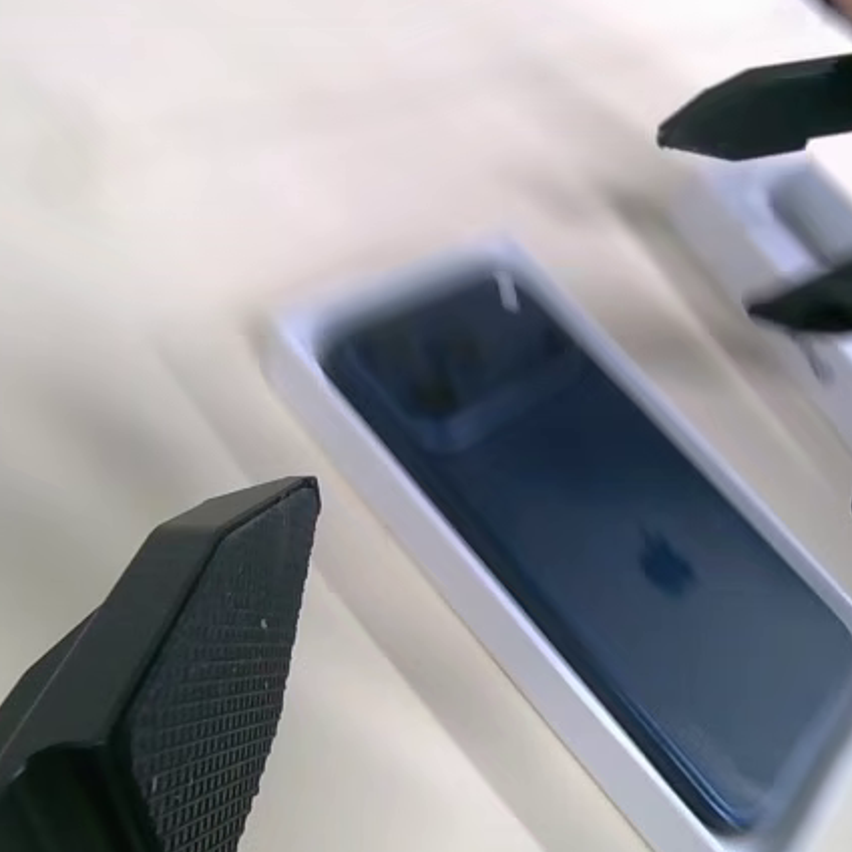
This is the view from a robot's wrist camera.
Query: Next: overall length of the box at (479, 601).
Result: 176 mm.
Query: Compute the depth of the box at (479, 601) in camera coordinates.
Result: 185 mm.
